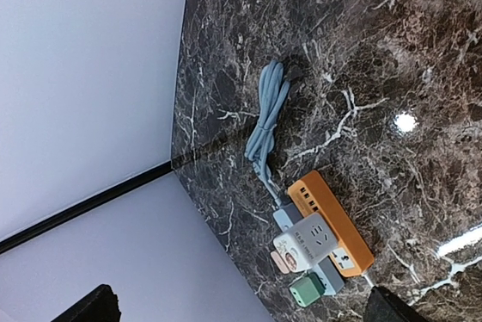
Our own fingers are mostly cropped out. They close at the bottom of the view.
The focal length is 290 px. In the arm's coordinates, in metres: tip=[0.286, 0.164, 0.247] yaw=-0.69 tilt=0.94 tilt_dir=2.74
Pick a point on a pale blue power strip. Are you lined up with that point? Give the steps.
Pale blue power strip: pixel (287, 216)
Spot straight below the gripper: (460, 110)
Offset right in the image: about -0.164 m
Offset up in the image: about -0.262 m
Image right, in the arm's axes = (cos(yaw), sin(yaw)) = (cos(-0.69), sin(-0.69)) = (0.771, -0.637)
Image up, in the arm's axes = (-sin(yaw), cos(yaw)) = (0.637, 0.771)
Move = offset right * image right + offset up * image up = -0.164 * (0.771, -0.637) + (-0.262) * (0.637, 0.771) = (-0.293, -0.098) m
New position = tip + move = (0.286, 0.164) + (-0.293, -0.098) = (-0.007, 0.066) m
Distance to move = sqrt((-0.293)^2 + (-0.098)^2) = 0.309 m
Lined up (within 0.02 m)? 0.309 >= 0.02, so no
